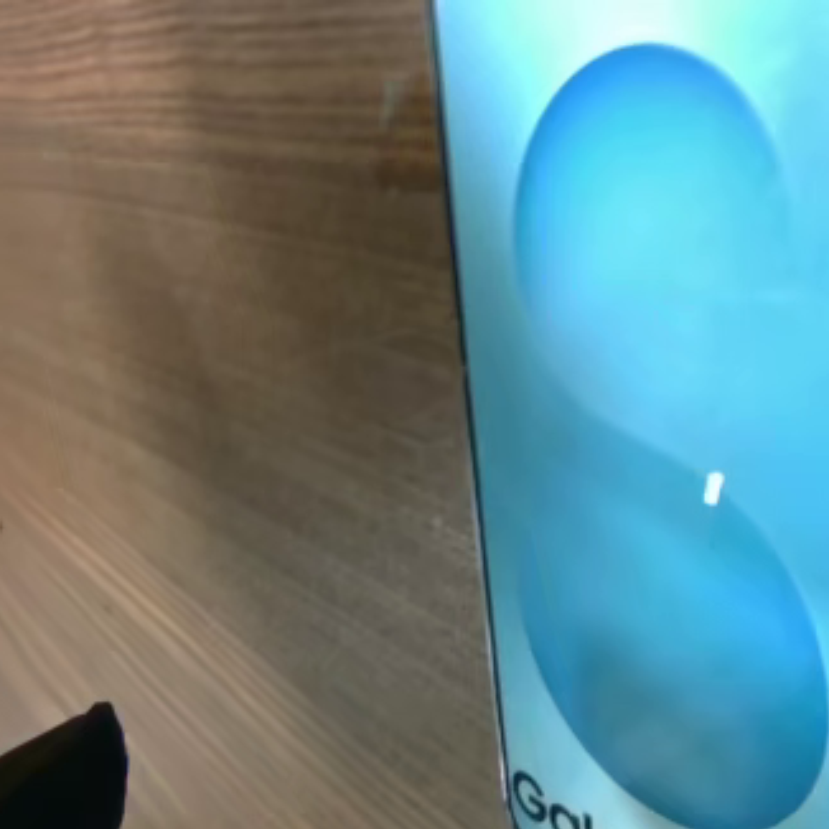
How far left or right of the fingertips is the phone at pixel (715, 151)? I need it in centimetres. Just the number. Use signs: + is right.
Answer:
1.9
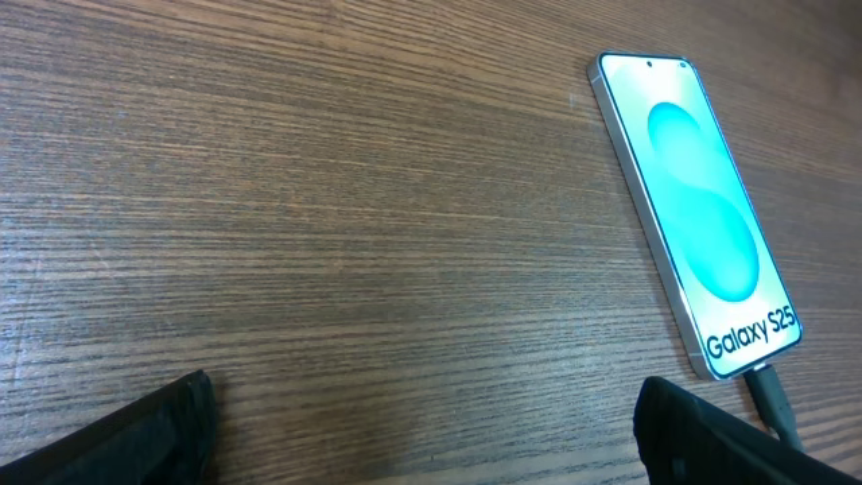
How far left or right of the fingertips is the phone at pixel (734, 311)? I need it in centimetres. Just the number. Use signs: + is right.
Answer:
12.7
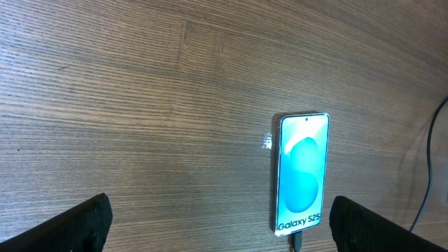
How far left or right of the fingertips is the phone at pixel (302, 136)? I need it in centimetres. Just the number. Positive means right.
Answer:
9.0
